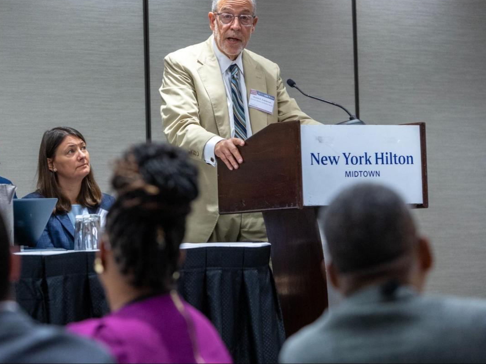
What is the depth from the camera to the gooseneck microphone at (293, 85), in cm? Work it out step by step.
Edges: (290, 78), (350, 125)
Physical span across the line of sight ≈ 30.3 cm
Apparent span = √((350 - 290)² + (125 - 78)²) = 76 px
Focal length ≈ 1500 px
Distance from the camera = focal length × physical span / apparent span = 1500 × 30.3 / 76 = 598.0 cm
